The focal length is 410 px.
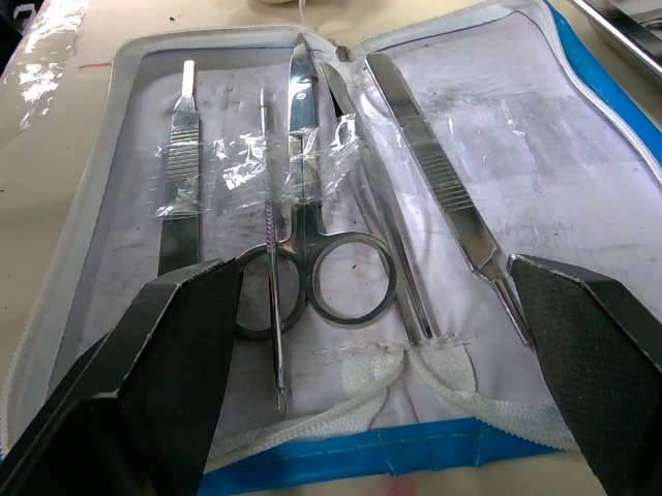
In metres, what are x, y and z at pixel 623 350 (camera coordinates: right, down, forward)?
(0.048, 0.017, 0.064)

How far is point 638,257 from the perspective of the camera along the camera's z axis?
3.92 inches

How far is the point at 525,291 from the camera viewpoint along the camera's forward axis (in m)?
0.09

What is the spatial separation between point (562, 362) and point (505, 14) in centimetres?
16.2

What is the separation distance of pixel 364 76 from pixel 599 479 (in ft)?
0.46

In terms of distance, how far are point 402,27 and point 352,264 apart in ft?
0.42

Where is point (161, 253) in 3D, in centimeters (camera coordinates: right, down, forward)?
(-4.5, 0.3, 10.9)

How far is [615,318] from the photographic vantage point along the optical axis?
6.6 centimetres

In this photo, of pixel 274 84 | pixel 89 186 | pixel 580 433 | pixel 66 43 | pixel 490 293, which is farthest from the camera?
pixel 66 43

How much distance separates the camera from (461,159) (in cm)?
12.5

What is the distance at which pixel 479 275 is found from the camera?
0.10 m

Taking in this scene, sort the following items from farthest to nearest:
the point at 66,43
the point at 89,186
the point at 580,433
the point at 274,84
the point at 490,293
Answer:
the point at 66,43, the point at 274,84, the point at 89,186, the point at 490,293, the point at 580,433

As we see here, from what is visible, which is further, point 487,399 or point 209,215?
point 209,215

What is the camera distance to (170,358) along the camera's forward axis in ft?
0.21

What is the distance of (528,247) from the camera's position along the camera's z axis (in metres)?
0.10

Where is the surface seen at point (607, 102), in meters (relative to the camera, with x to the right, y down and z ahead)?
(0.097, -0.049, 0.137)

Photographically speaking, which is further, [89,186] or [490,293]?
[89,186]

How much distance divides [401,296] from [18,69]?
7.42 inches

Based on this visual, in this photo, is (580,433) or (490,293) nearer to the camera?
(580,433)

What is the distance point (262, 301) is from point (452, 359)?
4.7cm

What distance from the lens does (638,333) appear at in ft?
0.20

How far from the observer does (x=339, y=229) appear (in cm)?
11.2

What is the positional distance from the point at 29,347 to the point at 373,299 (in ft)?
0.27
